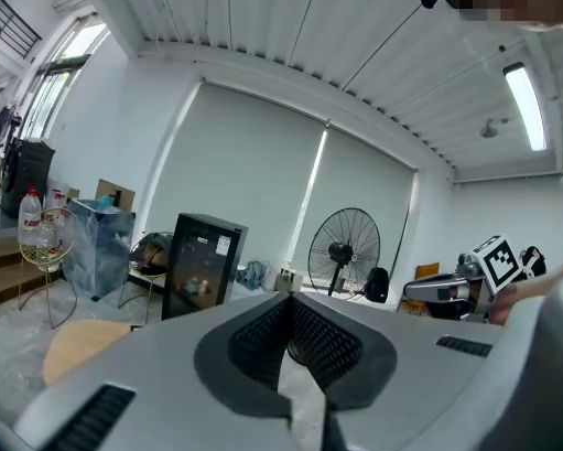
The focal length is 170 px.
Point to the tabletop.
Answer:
(80,347)

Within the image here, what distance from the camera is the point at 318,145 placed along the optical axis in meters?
1.932

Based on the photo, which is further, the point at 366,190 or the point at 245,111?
the point at 366,190

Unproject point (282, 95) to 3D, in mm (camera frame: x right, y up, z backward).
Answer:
(-9, 1584, -1681)

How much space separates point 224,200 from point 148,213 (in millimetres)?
931

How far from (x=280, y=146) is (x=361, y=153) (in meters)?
1.163

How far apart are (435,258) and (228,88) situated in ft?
13.603

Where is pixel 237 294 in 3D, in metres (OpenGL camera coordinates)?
(-0.483, -0.761, -1.749)

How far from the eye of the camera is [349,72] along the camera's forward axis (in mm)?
1298

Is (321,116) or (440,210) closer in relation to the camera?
(321,116)

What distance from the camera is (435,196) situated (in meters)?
2.121

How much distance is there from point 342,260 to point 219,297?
3.204 feet

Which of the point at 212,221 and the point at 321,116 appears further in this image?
the point at 321,116

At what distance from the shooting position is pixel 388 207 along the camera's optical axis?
2191 millimetres

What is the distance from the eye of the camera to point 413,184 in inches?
88.67

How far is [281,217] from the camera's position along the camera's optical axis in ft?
6.440

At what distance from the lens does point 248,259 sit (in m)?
1.960

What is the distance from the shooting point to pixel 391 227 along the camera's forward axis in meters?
2.237
